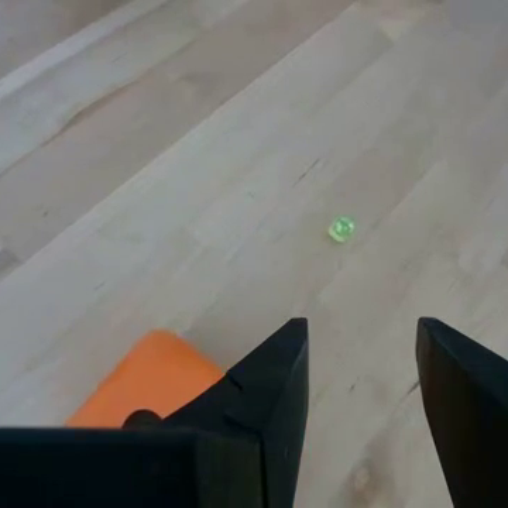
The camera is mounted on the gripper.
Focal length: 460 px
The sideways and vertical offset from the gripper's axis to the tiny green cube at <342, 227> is 0.8 centimeters to the right and 3.5 centimeters down.
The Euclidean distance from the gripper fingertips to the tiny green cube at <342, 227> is 22.1 centimeters.
